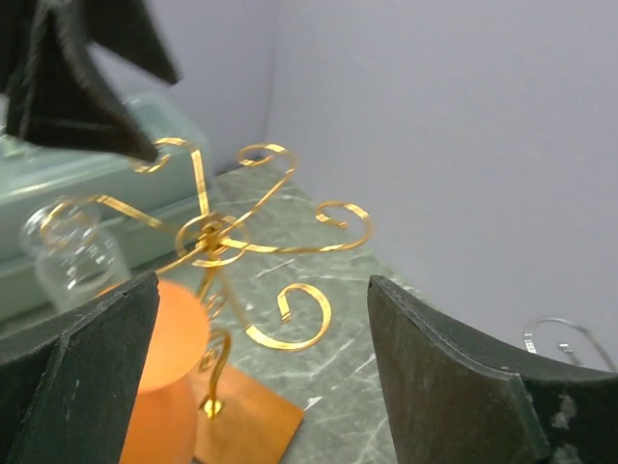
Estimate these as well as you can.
Looking at the spot at pixel (83, 239) and the spot at pixel (385, 290), the one further back is the spot at pixel (83, 239).
The photo places the spot at pixel (463, 38) at a depth of 55.2 centimeters.
The photo places the spot at pixel (498, 385) at a depth of 6.2 centimeters.
The spot at pixel (164, 93) and the spot at pixel (385, 290) are 73.5 centimeters apart.
The camera is separated from the spot at pixel (164, 93) by 74.6 centimeters.
The spot at pixel (542, 20) lies at roughly 48.2 centimeters from the camera.
